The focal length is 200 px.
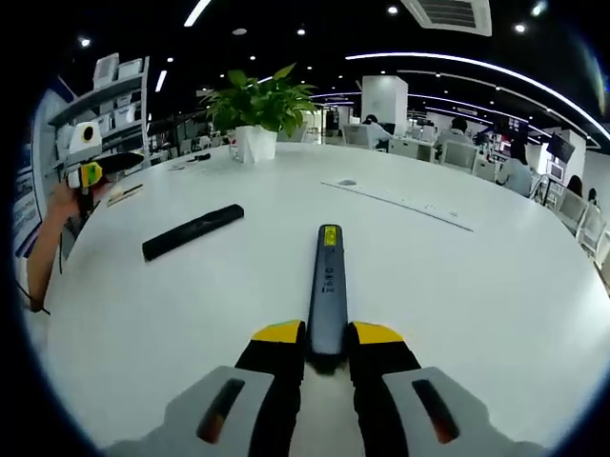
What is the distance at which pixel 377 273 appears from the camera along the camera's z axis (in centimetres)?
17.0

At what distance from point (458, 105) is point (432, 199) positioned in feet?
22.798

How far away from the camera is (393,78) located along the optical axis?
12.965ft

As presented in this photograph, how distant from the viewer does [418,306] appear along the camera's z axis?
0.446 feet

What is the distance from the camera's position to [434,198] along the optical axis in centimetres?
34.9

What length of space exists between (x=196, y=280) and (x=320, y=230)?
0.132 m

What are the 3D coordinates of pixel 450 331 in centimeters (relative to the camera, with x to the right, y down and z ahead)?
(9.3, 7.1, 11.1)

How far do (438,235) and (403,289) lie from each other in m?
0.120

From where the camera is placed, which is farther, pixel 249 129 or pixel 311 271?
pixel 249 129

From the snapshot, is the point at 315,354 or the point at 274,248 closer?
the point at 315,354

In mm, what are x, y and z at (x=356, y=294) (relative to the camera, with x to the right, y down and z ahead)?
(27, 47, 150)

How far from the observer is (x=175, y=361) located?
8.6 cm

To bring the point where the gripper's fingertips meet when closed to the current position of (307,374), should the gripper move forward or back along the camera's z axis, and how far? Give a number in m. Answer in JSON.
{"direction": "back", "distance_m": 0.034}

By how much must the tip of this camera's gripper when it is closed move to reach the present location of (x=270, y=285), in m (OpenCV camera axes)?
(-0.054, -0.013, 0.030)

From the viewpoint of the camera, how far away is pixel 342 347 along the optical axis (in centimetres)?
9.9

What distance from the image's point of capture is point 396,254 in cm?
19.4

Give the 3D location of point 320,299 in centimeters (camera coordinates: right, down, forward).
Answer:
(-0.1, 4.4, 12.9)

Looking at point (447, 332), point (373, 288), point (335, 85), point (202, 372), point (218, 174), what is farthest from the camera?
point (335, 85)

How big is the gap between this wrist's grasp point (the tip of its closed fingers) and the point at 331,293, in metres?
0.016

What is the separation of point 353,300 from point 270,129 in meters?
0.561

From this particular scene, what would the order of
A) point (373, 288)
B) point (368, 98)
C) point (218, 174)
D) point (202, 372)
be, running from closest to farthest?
point (202, 372) → point (373, 288) → point (218, 174) → point (368, 98)

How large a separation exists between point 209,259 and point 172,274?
0.045m

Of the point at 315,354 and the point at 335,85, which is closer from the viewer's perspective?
the point at 315,354

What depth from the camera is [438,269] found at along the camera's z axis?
0.171 m

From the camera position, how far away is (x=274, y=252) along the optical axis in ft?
0.642

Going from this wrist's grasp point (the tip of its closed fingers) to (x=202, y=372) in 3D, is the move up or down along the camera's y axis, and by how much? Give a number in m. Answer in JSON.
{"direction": "down", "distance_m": 0.030}

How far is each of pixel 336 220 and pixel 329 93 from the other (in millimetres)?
6812
